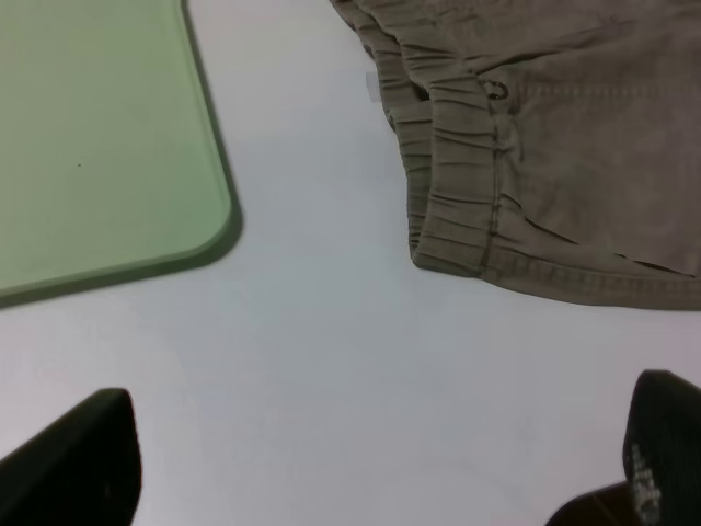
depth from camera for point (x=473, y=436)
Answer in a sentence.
Along the camera's viewing axis, point (x=473, y=436) is 354 mm out.

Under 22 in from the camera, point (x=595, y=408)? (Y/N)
Y

